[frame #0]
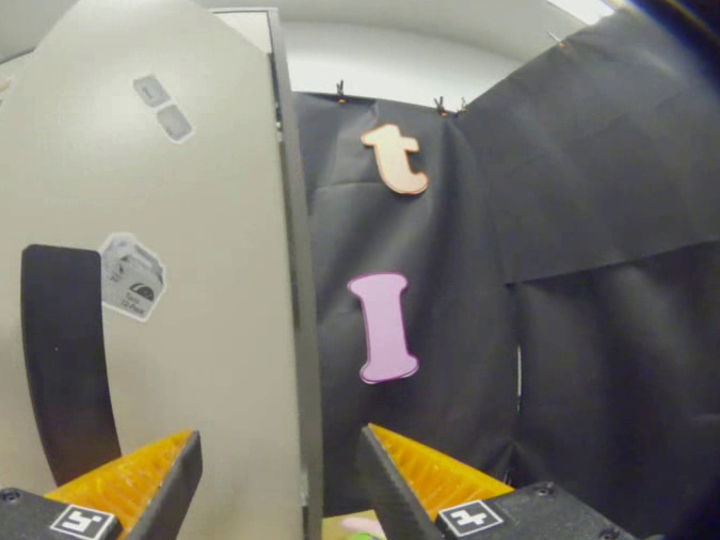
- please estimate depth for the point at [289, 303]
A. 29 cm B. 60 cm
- A
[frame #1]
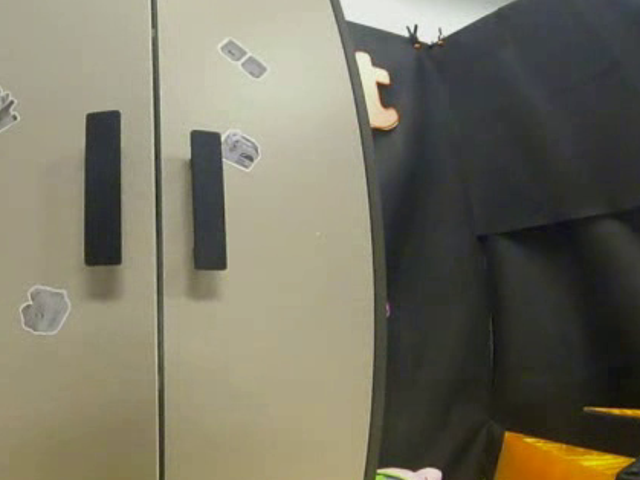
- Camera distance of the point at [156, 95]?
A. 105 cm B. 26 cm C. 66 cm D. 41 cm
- D
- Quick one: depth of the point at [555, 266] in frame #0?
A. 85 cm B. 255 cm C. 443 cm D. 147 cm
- A
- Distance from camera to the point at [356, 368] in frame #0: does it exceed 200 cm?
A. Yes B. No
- B
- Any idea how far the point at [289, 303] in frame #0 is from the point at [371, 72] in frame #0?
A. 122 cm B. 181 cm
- A
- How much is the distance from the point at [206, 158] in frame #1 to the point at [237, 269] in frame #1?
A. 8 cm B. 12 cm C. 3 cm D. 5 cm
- B
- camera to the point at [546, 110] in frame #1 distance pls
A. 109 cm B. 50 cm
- A
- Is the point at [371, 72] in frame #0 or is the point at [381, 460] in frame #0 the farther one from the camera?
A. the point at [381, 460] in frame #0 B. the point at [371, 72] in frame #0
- B
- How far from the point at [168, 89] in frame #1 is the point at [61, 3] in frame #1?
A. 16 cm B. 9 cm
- A
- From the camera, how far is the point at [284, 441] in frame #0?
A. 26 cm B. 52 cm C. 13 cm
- A
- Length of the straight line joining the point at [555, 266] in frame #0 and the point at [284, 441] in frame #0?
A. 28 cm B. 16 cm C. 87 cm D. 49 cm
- C
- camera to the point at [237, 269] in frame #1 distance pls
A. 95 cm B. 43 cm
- B
